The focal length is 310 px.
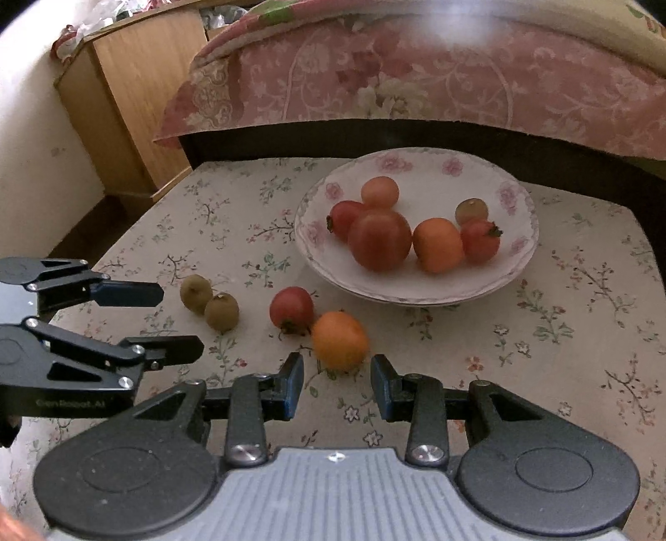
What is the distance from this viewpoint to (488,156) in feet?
0.837

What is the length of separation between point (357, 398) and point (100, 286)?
18.0 centimetres

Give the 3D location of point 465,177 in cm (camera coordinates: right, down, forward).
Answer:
(11.6, -9.8, 24.6)

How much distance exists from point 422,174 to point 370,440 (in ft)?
0.749

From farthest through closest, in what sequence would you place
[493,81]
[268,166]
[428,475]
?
[268,166]
[493,81]
[428,475]

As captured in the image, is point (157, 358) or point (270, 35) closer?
point (157, 358)

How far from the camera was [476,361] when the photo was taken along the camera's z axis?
0.538 ft

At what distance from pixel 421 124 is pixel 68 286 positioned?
0.323m

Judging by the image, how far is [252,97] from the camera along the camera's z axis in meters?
0.333

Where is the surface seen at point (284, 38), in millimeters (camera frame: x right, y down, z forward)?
(-59, -292, 272)

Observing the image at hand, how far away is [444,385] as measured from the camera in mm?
160

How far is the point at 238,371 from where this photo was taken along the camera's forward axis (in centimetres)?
19.2

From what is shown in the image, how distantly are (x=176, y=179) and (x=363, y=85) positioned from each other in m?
0.705

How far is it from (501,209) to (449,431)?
0.570ft

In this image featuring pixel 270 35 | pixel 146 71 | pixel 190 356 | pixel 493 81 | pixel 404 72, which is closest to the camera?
pixel 190 356

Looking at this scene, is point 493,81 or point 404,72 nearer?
point 493,81

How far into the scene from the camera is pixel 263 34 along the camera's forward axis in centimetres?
26.8

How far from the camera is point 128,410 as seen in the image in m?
0.063

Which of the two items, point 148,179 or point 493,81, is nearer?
point 493,81

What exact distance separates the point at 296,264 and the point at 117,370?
0.158 m

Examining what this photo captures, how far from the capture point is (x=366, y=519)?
1.59 inches

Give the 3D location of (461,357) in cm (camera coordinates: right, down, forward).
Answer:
(7.4, 4.0, 16.8)

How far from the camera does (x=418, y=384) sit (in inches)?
3.69
